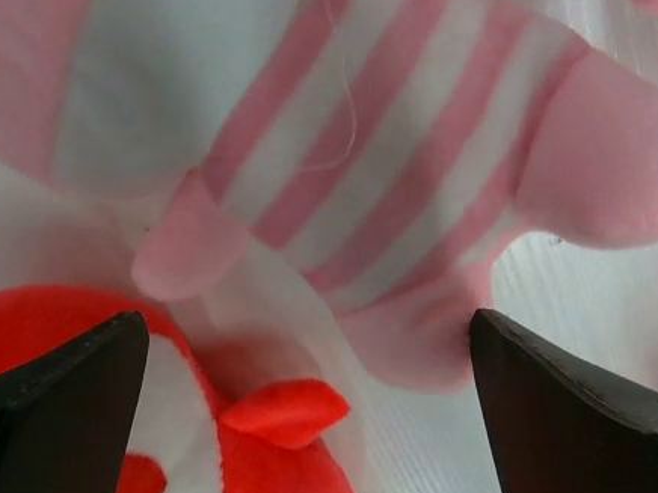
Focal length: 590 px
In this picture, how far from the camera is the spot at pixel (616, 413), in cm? 8cm
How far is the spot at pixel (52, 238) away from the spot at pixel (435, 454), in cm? 18cm
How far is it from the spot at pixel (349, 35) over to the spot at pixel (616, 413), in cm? 8cm
